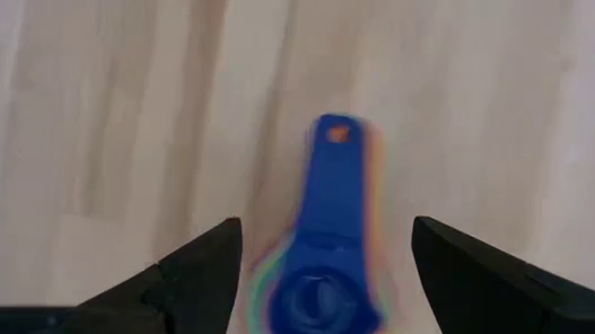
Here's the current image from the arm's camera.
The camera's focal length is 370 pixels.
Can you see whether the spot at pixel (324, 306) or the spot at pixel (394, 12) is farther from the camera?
The spot at pixel (394, 12)
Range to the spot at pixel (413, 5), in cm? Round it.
25 centimetres
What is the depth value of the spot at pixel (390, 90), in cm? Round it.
25 centimetres
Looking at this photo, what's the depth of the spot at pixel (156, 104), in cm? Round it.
25 centimetres
